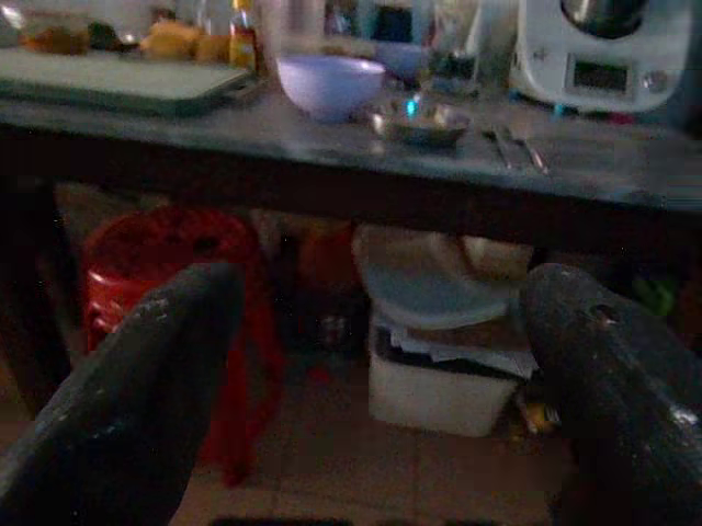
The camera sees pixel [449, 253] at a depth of 39.4 inches.
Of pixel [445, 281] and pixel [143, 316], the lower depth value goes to pixel [143, 316].
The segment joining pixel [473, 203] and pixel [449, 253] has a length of 20.8 inches.
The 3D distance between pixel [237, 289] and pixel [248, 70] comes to 27.1 inches.
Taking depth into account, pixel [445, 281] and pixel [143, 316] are 34.8 inches apart.
